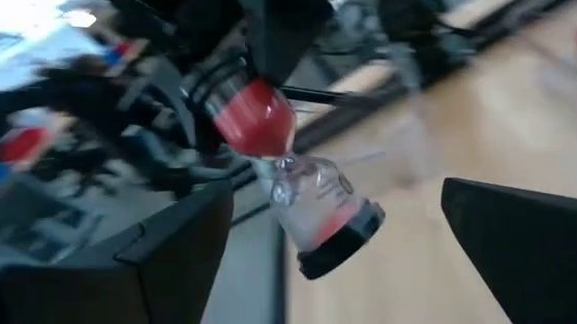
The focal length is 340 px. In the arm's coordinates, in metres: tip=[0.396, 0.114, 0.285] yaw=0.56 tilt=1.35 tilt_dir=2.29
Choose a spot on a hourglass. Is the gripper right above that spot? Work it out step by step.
Hourglass: pixel (291, 175)
Spot straight below the gripper: below the picture
Error right in the picture ≈ -0.028 m
Error up in the picture ≈ 0.031 m
Picture right, in the arm's axes = (cos(yaw), sin(yaw)) = (cos(0.56), sin(0.56)) = (0.847, 0.531)
Picture up, in the arm's axes = (-sin(yaw), cos(yaw)) = (-0.531, 0.847)
Move = error right × picture right + error up × picture up = -0.028 × (0.847, 0.531) + 0.031 × (-0.531, 0.847) = (-0.040, 0.011) m
New position = tip + move = (0.396, 0.114) + (-0.040, 0.011) = (0.356, 0.125) m
Length of the move = √((-0.040)² + 0.011²) = 0.041 m
Lined up (within 0.02 m)? 0.041 ≥ 0.02, so no
